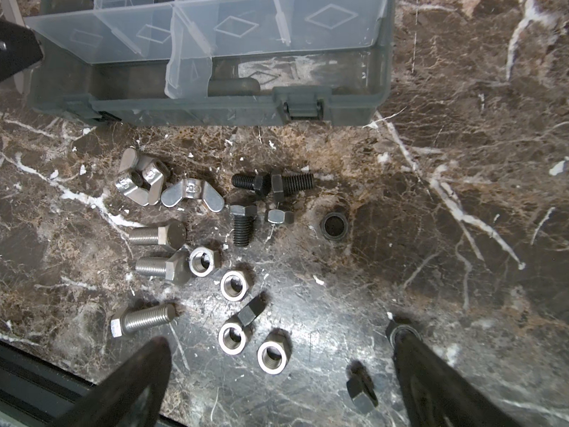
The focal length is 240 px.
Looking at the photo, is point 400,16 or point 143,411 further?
point 400,16

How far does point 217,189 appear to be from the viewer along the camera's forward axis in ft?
0.721

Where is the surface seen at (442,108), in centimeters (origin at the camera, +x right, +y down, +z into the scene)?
(12.1, -7.5, 18.4)

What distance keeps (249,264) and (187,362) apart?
0.102 m

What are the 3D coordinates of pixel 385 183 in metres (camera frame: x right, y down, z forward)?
(0.079, -0.022, 0.189)

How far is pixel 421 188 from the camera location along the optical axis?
184 millimetres

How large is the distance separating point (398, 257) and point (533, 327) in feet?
0.307

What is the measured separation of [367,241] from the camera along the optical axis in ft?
0.622

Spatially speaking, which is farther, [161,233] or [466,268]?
[161,233]

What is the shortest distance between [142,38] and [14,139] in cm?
21.4

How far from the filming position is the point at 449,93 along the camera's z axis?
0.602 feet

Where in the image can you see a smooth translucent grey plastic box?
[201, 107]

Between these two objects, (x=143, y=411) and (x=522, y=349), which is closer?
(x=143, y=411)

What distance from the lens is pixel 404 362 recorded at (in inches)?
3.56

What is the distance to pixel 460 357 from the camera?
17.2 cm

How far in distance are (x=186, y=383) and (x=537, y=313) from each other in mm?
276

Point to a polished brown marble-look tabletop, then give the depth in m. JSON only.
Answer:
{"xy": [496, 185], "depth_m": 0.174}

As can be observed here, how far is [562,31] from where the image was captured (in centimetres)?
17.1

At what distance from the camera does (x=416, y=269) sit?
7.14 inches
